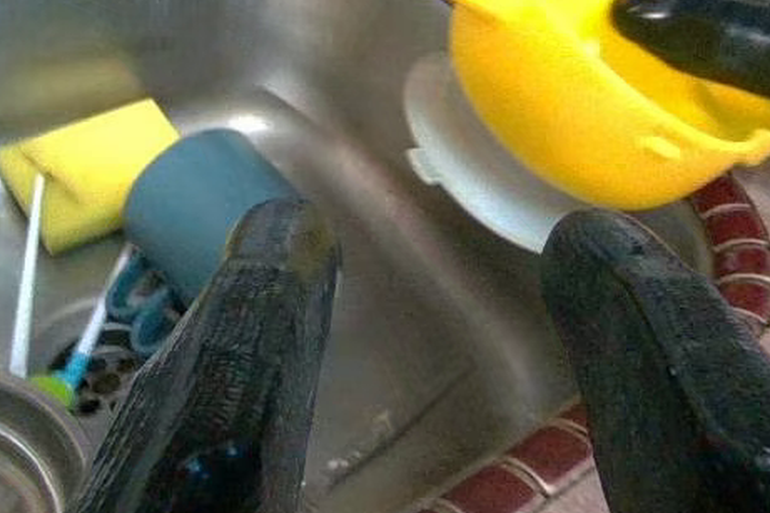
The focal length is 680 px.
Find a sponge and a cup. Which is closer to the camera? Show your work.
Sponge: pixel (86, 164), depth ≈ 36.0 cm
Cup: pixel (196, 216), depth ≈ 31.8 cm
Compare the depths: 31.8 < 36.0
Closer: cup
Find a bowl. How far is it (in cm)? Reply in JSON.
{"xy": [568, 76], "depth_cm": 19.4}
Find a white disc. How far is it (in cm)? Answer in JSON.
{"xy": [480, 177], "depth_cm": 23.1}
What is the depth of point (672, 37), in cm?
24.7
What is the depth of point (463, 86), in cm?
22.1
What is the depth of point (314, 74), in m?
0.43
